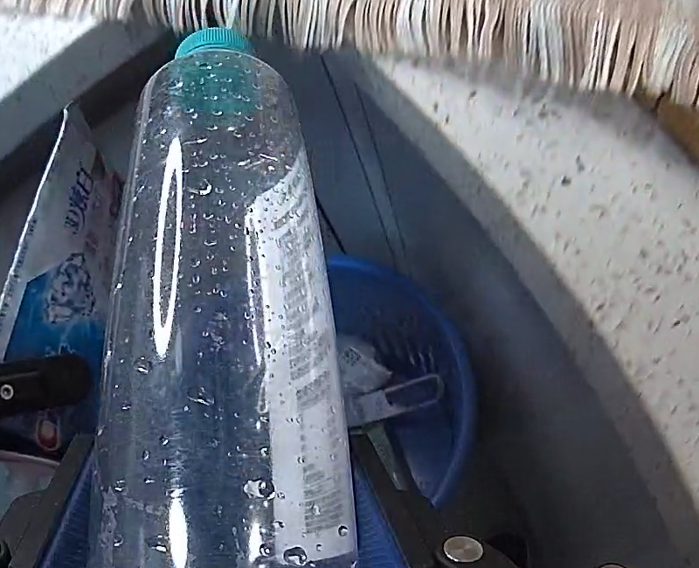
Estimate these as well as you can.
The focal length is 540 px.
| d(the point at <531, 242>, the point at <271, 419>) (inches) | 3.3 |
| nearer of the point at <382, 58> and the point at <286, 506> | point at <286, 506> |
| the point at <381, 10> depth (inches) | 6.2 |
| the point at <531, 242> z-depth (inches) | 5.5 |
